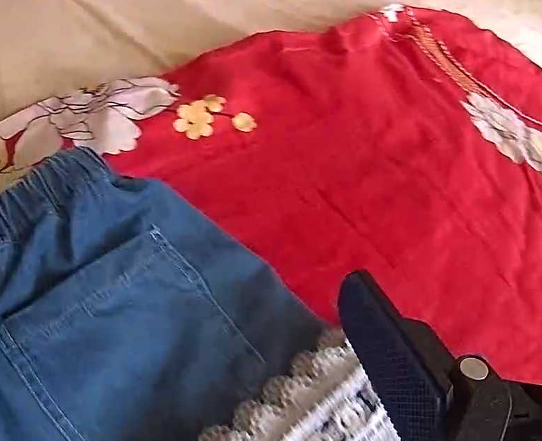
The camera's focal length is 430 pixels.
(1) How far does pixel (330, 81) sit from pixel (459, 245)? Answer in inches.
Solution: Approximately 6.9 in.
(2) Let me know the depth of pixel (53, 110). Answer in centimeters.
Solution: 30.0 cm from the camera.
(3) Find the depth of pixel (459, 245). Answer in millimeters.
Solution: 292 mm from the camera.
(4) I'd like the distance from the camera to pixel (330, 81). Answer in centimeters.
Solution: 36.1 cm, roughly.
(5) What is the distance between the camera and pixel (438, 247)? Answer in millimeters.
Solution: About 287 mm.
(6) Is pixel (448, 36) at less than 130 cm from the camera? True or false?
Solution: true
